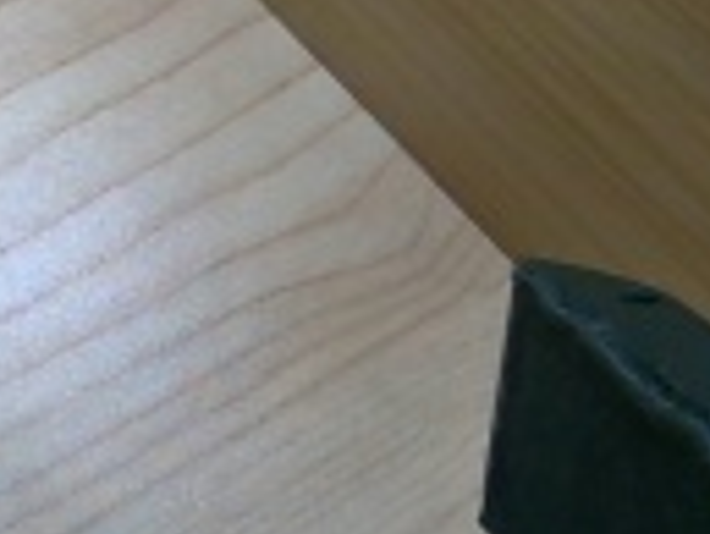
Estimate the distance from the camera to the spot at (690, 162).
The spot at (690, 162) sits about 13.0cm away.

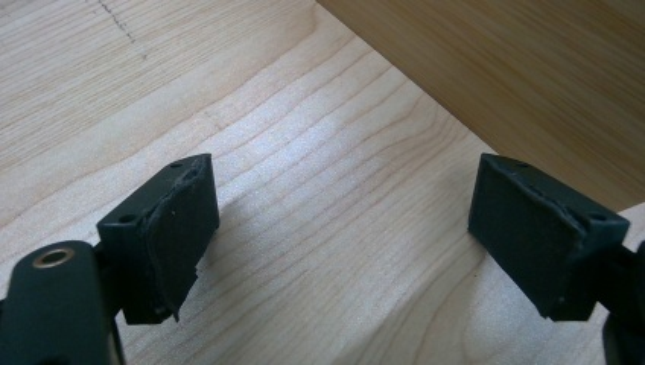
Estimate the distance from the camera to the spot at (259, 114).
The spot at (259, 114) sits about 11.7cm away.

